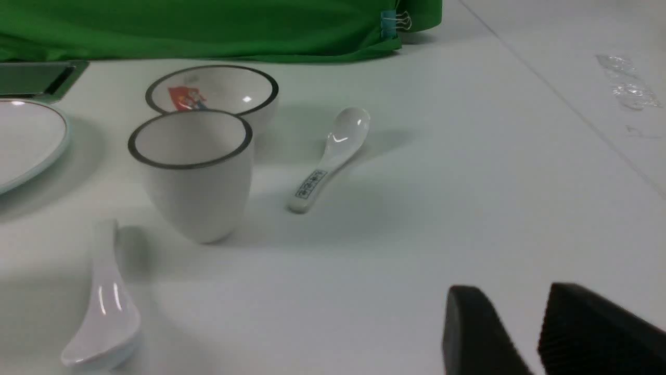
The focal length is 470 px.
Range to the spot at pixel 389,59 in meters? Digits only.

0.636

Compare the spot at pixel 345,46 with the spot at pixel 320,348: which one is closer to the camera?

spot at pixel 320,348

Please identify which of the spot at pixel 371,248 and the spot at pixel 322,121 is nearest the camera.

spot at pixel 371,248

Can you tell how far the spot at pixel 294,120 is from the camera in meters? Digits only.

0.494

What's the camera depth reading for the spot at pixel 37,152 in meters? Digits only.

0.415

